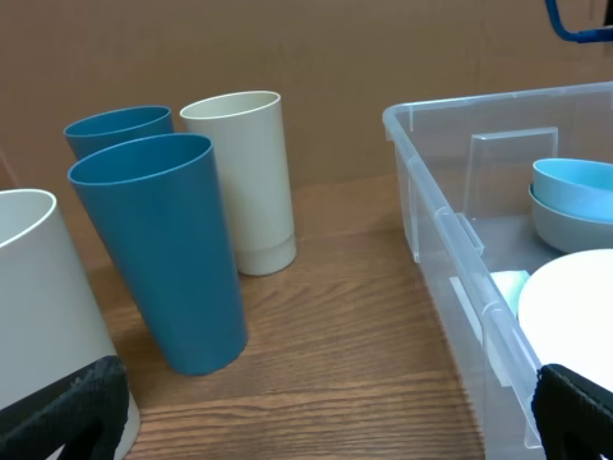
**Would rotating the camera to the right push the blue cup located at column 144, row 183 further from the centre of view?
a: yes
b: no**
a: yes

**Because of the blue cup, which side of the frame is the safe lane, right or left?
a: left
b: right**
b: right

